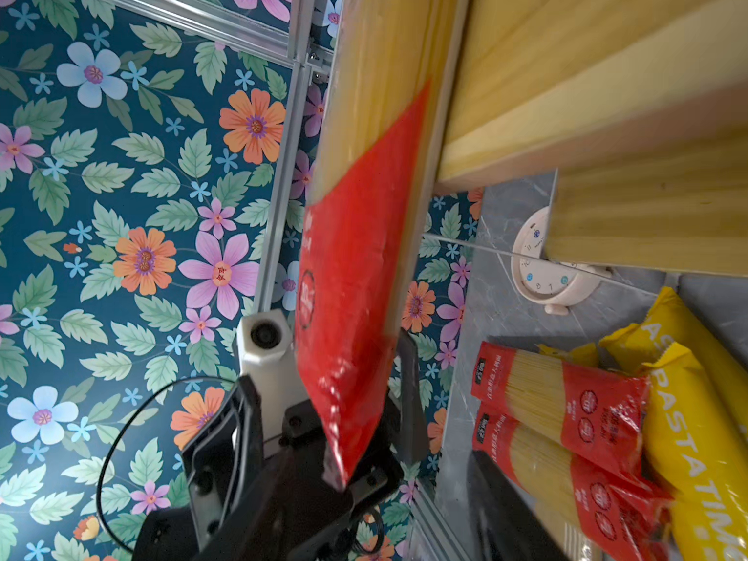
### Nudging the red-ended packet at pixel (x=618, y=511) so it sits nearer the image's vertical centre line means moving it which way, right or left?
left

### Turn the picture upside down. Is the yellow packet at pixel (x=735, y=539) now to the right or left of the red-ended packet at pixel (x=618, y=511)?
left

